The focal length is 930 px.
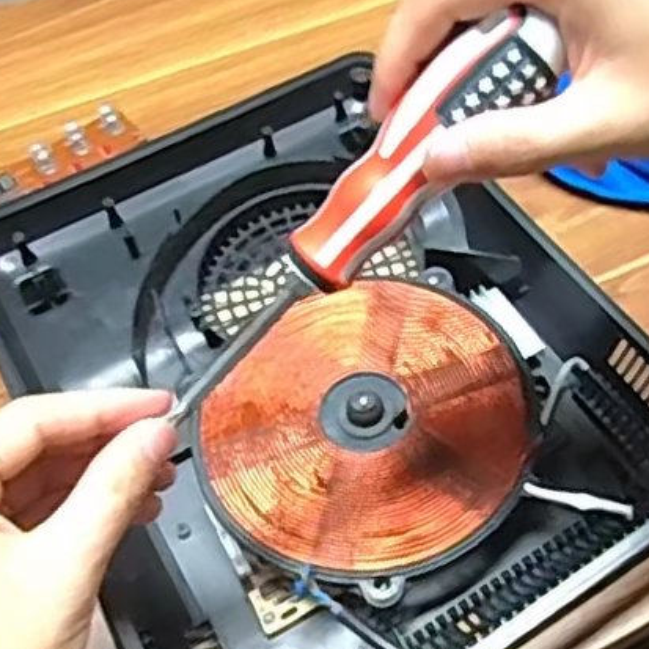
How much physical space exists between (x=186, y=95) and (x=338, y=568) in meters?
0.38

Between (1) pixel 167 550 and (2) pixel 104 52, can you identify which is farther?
(2) pixel 104 52

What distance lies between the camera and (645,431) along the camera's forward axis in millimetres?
447

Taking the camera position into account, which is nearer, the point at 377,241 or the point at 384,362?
the point at 377,241

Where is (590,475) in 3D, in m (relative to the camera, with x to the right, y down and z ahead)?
(0.131, 0.074, 0.450)

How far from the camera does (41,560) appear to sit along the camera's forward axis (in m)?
0.29

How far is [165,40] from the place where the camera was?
2.283 feet

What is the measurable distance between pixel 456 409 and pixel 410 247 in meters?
0.13

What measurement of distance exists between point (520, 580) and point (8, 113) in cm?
46.4

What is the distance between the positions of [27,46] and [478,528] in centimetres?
50.6

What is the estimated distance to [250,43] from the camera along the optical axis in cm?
67.0

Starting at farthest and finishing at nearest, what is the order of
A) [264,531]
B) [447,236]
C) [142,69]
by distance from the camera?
[142,69]
[447,236]
[264,531]

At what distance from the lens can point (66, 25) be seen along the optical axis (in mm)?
711

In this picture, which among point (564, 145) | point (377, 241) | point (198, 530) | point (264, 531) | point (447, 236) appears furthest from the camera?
point (447, 236)

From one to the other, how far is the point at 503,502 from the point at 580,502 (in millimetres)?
34

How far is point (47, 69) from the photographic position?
26.94 inches

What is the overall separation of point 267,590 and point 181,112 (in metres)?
0.34

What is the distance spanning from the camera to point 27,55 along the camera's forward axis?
2.280 feet

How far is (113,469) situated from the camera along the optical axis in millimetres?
308

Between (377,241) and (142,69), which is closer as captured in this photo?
(377,241)

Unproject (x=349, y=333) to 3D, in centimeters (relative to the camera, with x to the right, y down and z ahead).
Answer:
(1.3, 0.4, 46.3)

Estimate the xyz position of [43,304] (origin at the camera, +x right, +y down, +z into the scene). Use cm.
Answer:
(-15.2, -1.2, 52.3)

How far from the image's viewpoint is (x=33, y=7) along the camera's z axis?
2.391 feet
